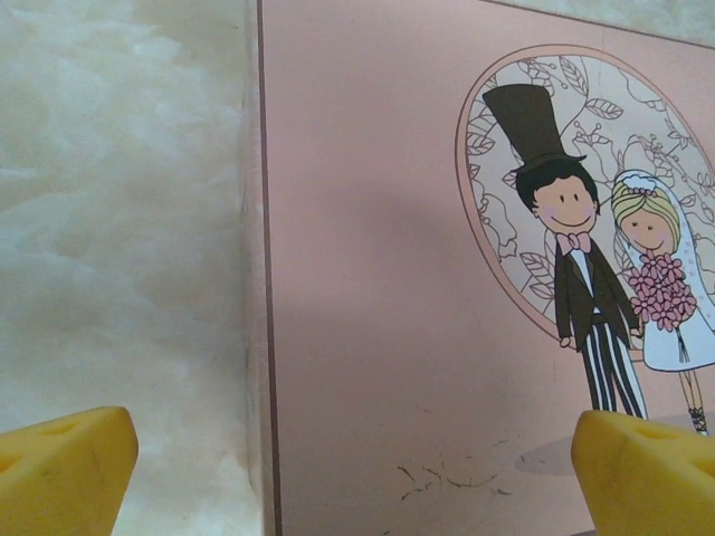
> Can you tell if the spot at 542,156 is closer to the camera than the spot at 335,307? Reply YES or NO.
NO
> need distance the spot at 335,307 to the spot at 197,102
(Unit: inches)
6.1 inches
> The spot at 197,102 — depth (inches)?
8.2 inches
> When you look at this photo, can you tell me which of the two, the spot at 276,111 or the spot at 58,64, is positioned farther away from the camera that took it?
the spot at 58,64
